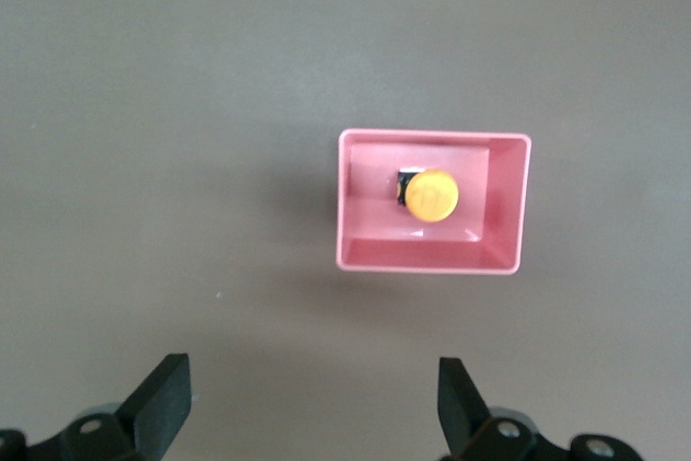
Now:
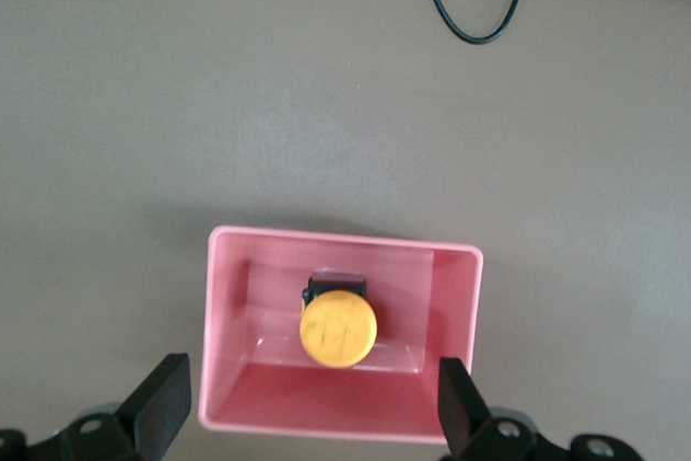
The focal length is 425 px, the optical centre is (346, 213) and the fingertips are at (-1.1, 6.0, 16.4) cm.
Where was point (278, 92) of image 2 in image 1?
[365, 31]
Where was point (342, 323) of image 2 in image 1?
[435, 190]
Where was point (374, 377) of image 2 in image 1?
[446, 243]
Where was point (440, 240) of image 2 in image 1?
[499, 132]
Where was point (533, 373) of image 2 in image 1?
[566, 240]
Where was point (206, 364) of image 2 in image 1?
[341, 226]
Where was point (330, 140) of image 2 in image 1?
[408, 67]
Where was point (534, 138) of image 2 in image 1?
[567, 55]
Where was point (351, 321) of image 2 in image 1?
[441, 188]
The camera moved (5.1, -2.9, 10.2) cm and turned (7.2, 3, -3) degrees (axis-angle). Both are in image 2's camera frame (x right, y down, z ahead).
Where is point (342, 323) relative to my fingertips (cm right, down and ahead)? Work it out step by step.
Match in image 1: (435, 190)
Lens distortion: small
Corrected for the turn = (435, 190) rotated by (-7.2, -3, 3) degrees = (412, 248)
Parallax in y = 248 - 323 = -75 px
Pixels from centre = 248 - 213 = 35 px
Depth = (focal length * move down - pixels from centre * move ahead) / parallax = (425 * (-2.9) - 35 * 10.2) / (-75) = (-1232.5 - 357) / (-75) = -1589.5 / (-75) = 21.2 cm
Right of the camera = (x - centre x) * depth / focal length = (342 - 346) * 21.2 / 425 = -0.2 cm
Down from the camera = (y - centre y) * depth / focal length = (323 - 213) * 21.2 / 425 = 5.5 cm
From the fingertips = (right, down, depth) - fingertips = (-0.2, 5.5, 21.2) - (-1.1, 6.0, 16.4) = (0.9, -0.5, 4.8) cm
Is that point where the fingertips would close? no
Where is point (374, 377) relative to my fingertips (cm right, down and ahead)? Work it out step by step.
Match in image 1: (446, 243)
Lens distortion: small
Corrected for the turn = (446, 243) rotated by (-7.2, -3, 3) degrees = (421, 301)
Parallax in y = 301 - 377 = -76 px
Pixels from centre = 301 - 213 = 88 px
Depth = (focal length * move down - pixels from centre * move ahead) / parallax = (425 * (-2.9) - 88 * 10.2) / (-76) = (-1232.5 - 897.6) / (-76) = -2130.1 / (-76) = 28.0 cm
Right of the camera = (x - centre x) * depth / focal length = (374 - 346) * 28.0 / 425 = 1.8 cm
Down from the camera = (y - centre y) * depth / focal length = (377 - 213) * 28.0 / 425 = 10.8 cm
From the fingertips = (right, down, depth) - fingertips = (1.8, 10.8, 28.0) - (-1.1, 6.0, 16.4) = (2.9, 4.8, 11.6) cm
Is that point where the fingertips would close? no
